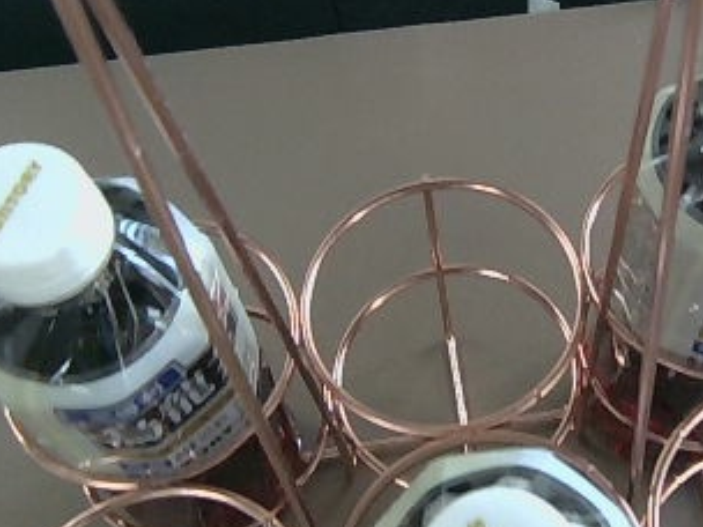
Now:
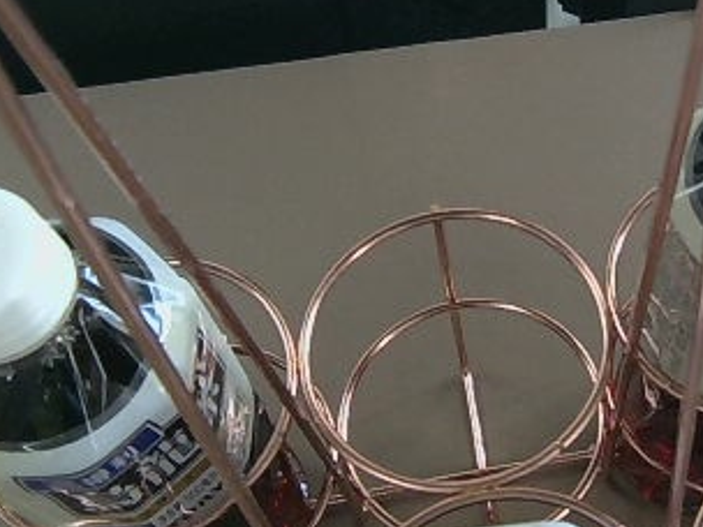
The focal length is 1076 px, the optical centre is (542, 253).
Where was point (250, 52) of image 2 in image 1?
[244, 31]
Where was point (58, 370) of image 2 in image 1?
[96, 313]
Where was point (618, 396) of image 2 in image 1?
[590, 354]
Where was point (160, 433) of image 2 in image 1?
[182, 373]
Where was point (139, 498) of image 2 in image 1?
[161, 434]
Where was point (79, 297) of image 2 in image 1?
[116, 248]
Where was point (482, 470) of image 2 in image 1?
[463, 424]
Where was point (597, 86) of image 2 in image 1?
[576, 69]
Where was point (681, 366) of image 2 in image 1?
[645, 322]
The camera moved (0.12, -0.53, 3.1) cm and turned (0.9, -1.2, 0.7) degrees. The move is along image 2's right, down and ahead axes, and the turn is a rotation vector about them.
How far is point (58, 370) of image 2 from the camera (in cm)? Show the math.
Same point in image 1: (96, 313)
Lens distortion: small
Corrected for the turn = (96, 313) rotated by (-0.9, 1.2, -0.7) degrees = (123, 335)
Disparity in x = 123 - 58 = 65 px
Pixels from centre = 123 - 542 = -419 px
Depth = (focal length * move right - pixels from centre * move ahead) / disparity = (1076 * 0.12 - (-419) * 3.1) / 65 = (129.12 - (-1298.9)) / 65 = 1428.02 / 65 = 22.0 cm
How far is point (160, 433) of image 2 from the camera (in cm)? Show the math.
Same point in image 1: (182, 373)
Lens distortion: small
Corrected for the turn = (182, 373) rotated by (-0.9, 1.2, -0.7) degrees = (208, 394)
Disparity in x = 208 - 160 = 48 px
Pixels from centre = 208 - 542 = -334 px
Depth = (focal length * move right - pixels from centre * move ahead) / disparity = (1076 * 0.12 - (-334) * 3.1) / 48 = (129.12 - (-1035.4)) / 48 = 1164.52 / 48 = 24.3 cm
